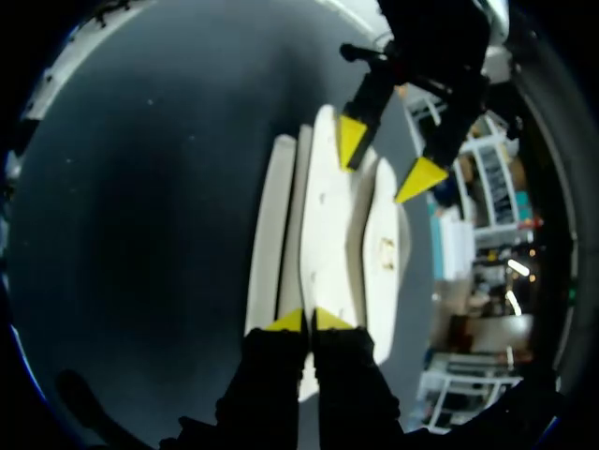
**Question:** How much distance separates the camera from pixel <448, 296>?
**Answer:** Approx. 112.9 in

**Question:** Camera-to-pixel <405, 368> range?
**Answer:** Approx. 12.0 in

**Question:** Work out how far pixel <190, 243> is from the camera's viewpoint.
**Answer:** Approx. 4.6 in

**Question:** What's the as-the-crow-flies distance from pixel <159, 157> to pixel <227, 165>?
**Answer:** Approx. 2.2 in

